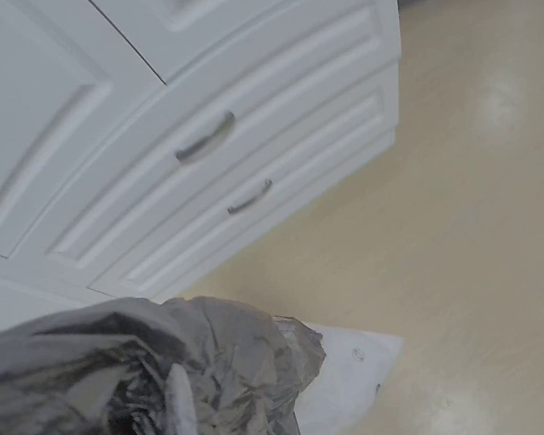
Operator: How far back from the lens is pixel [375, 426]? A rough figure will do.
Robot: It's about 42 centimetres away.
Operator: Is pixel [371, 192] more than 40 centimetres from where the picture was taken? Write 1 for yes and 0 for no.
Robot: 1
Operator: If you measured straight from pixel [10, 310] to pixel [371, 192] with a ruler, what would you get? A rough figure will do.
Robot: Roughly 89 centimetres.
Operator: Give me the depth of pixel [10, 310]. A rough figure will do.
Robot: Its depth is about 39 centimetres.
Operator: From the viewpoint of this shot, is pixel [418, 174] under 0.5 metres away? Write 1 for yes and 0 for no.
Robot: 0
